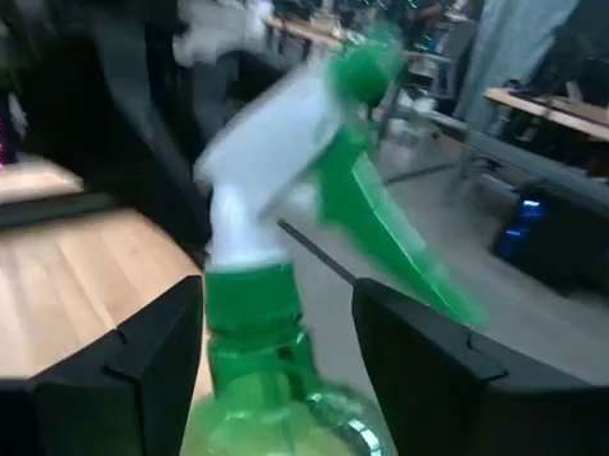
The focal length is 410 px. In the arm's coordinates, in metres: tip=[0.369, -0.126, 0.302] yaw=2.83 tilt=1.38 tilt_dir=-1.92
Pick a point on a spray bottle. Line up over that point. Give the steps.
Spray bottle: at (277, 367)
Spot straight below the gripper: (269, 347)
Gap right in the image ~ 0.003 m
Gap up in the image ~ -0.003 m
Image right, in the arm's axes = (cos(yaw), sin(yaw)) = (cos(2.83), sin(2.83)) = (-0.952, 0.307)
Image up, in the arm's axes = (-sin(yaw), cos(yaw)) = (-0.307, -0.952)
Move = gap right * image right + gap up * image up = 0.003 * (-0.952, 0.307) + (-0.003) * (-0.307, -0.952) = (-0.002, 0.004) m
Goal = tip + move = (0.369, -0.126) + (-0.002, 0.004) = (0.367, -0.122) m
Length of the move = sqrt((-0.002)**2 + 0.004**2) = 0.004 m
Lined up to begin with (within 0.02 m)? 0.004 < 0.02, so yes
